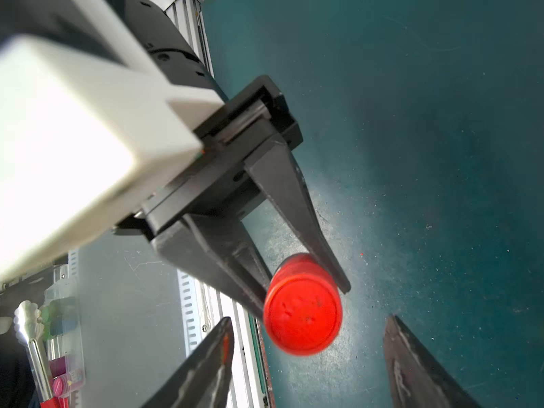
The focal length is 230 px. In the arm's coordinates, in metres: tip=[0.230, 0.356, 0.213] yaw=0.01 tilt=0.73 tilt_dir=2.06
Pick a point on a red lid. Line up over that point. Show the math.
Red lid: pixel (302, 314)
Where the gripper would land: (304, 330)
Offset right in the picture ~ 0.002 m
Offset up in the picture ~ 0.008 m
Picture right, in the arm's axes = (cos(yaw), sin(yaw)) = (cos(0.01), sin(0.01)) = (1.000, 0.010)
Picture up, in the arm's axes = (-sin(yaw), cos(yaw)) = (-0.010, 1.000)
Move = offset right * picture right + offset up * picture up = 0.002 * (1.000, 0.010) + 0.008 * (-0.010, 1.000) = (0.002, 0.008) m
New position = tip + move = (0.230, 0.356) + (0.002, 0.008) = (0.232, 0.364) m
Length of the move = sqrt(0.002**2 + 0.008**2) = 0.008 m
Lined up before moving (within 0.02 m)? 0.008 < 0.02, so yes
